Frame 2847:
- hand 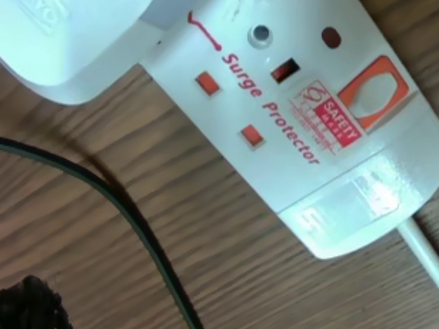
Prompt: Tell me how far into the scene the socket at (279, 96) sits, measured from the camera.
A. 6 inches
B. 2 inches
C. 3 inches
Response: A

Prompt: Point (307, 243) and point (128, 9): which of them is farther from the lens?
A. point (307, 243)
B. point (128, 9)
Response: A

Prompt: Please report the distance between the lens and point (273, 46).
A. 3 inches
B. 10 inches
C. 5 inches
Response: C

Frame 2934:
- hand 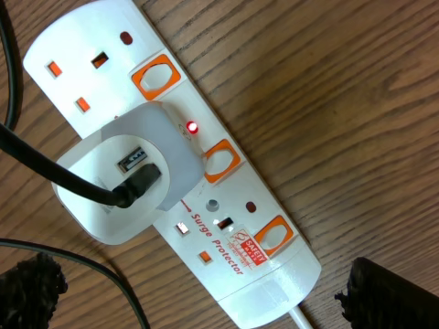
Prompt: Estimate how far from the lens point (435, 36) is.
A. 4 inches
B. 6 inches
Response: B

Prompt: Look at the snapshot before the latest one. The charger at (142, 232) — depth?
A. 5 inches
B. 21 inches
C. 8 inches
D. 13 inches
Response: C

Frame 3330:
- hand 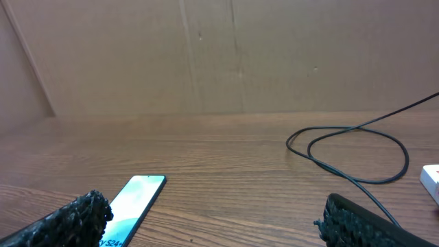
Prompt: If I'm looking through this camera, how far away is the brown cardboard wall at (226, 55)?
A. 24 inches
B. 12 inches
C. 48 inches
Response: A

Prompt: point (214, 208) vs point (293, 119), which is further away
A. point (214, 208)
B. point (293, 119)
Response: B

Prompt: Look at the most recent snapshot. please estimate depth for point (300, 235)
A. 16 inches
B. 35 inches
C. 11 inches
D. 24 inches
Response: C

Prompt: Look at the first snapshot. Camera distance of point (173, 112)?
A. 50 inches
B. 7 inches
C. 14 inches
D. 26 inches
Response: B

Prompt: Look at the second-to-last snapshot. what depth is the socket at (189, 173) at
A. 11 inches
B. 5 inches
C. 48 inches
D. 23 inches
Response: B

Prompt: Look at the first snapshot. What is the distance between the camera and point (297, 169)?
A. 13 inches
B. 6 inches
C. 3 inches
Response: B

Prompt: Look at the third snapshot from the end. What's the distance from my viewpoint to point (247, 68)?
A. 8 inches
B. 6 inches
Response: B

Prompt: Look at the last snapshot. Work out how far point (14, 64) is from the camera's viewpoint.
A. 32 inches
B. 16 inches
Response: A

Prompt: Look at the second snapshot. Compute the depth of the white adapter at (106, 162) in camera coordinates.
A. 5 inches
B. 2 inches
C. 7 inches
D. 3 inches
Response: A

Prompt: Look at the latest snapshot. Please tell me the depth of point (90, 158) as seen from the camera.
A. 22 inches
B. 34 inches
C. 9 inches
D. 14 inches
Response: A

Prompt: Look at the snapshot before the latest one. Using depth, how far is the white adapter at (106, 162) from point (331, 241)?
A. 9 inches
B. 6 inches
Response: B

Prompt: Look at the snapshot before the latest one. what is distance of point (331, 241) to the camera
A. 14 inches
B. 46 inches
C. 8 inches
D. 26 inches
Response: C

